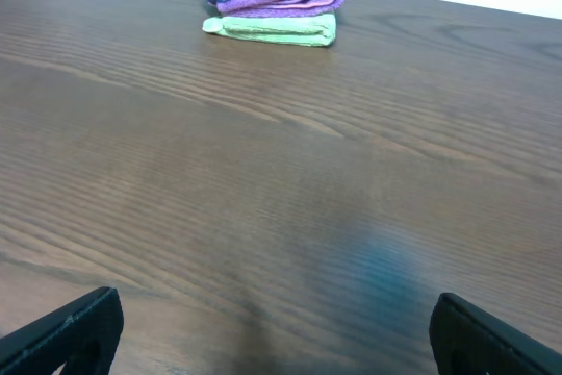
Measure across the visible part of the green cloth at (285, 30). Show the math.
Actual size: about 15.7 cm
Edges: (203, 30), (335, 30)
Size in pixels = 335 - 203 = 132 px
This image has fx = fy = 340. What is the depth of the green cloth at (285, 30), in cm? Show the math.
Depth = focal length * actual size / size in pixels = 340 * 15.7 / 132 = 40.4 cm
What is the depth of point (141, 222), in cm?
24.4
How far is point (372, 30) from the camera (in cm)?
43.4
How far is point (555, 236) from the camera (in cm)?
24.6
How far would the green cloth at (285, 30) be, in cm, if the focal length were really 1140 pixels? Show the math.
Depth = focal length * actual size / size in pixels = 1140 * 15.7 / 132 = 135.6 cm
